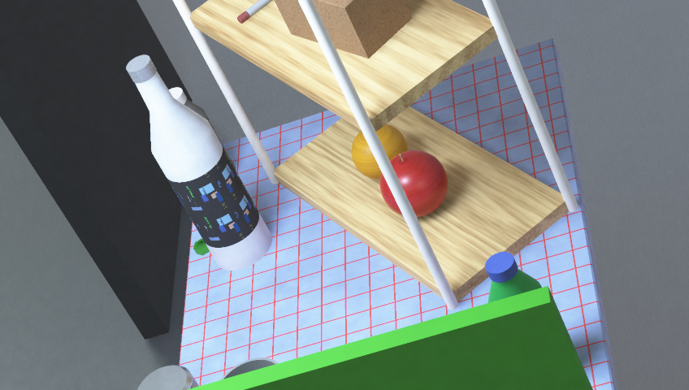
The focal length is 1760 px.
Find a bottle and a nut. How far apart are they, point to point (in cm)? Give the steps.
Bottle: pixel (201, 174), depth ≈ 205.8 cm
Nut: pixel (201, 247), depth ≈ 219.6 cm
Difference in the image plane ≈ 9.0 cm
Depth difference = 219.6 - 205.8 = 13.8 cm
Straight-line distance = √(difference in the image plane² + depth difference²) = √(9.0² + 13.8²) = 16.5 cm
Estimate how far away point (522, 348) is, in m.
1.484
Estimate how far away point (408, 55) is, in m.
1.859
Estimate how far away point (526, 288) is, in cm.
174.1
